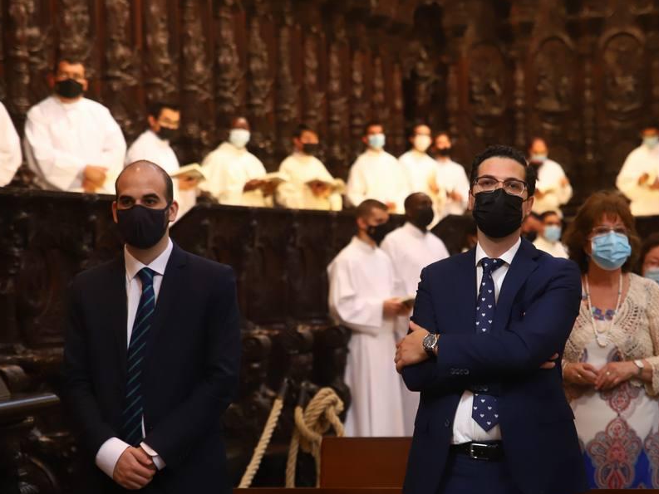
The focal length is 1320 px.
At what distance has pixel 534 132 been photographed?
1805 cm

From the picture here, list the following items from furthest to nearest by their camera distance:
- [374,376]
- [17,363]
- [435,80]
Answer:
1. [435,80]
2. [374,376]
3. [17,363]

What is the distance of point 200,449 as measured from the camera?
12.9 ft

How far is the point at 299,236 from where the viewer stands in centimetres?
1055

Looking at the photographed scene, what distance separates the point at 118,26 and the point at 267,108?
8.33 feet

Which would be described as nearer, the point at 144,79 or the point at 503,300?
the point at 503,300

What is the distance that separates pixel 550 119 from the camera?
59.7 feet

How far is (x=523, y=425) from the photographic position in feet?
11.6

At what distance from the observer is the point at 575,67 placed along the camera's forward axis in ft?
59.6

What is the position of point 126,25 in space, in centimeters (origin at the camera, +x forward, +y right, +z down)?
(1203, -182, -199)

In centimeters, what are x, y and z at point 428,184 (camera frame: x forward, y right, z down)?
(1507, 113, -71)

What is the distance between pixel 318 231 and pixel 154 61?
2693mm

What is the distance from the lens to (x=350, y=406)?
31.7 ft

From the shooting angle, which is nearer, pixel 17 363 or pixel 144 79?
pixel 17 363

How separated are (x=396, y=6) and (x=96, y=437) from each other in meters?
13.4

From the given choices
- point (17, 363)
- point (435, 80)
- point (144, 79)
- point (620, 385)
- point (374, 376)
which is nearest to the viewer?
point (620, 385)

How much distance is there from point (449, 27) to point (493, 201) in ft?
48.6

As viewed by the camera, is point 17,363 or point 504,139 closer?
point 17,363

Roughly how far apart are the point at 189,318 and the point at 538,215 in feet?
28.8

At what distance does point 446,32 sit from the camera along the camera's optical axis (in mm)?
18220

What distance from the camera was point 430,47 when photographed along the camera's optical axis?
60.4 ft

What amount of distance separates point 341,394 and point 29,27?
13.2ft

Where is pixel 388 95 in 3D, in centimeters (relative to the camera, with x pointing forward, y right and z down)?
(1707, 76, -196)
